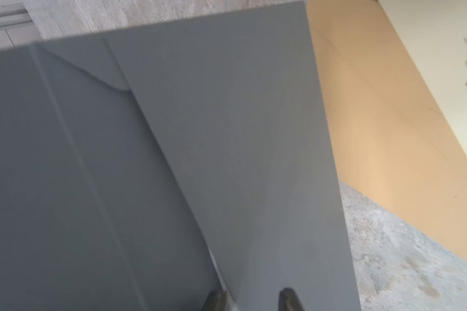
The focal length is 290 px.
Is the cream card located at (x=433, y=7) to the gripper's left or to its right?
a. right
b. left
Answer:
a
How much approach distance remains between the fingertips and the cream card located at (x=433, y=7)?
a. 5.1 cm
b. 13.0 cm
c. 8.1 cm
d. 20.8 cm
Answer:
c
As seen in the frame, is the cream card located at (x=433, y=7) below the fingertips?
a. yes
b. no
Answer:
b
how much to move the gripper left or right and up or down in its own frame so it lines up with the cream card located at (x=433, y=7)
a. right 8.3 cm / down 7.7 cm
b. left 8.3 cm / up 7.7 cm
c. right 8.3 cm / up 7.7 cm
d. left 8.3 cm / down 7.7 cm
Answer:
c
